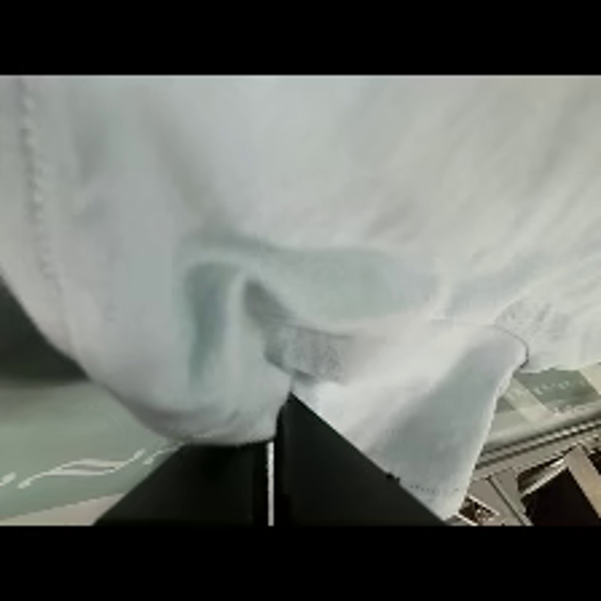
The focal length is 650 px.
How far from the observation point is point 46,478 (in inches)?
6.45

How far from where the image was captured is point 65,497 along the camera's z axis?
0.177 m

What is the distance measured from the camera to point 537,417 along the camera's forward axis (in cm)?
36.5

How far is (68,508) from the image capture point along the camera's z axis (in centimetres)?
18.2
